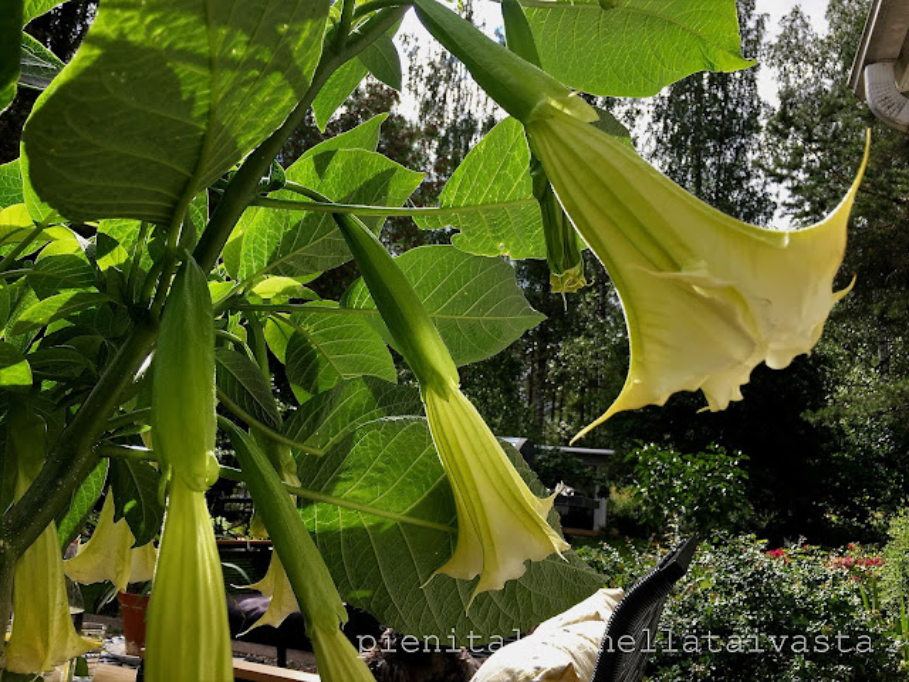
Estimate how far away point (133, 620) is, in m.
2.350
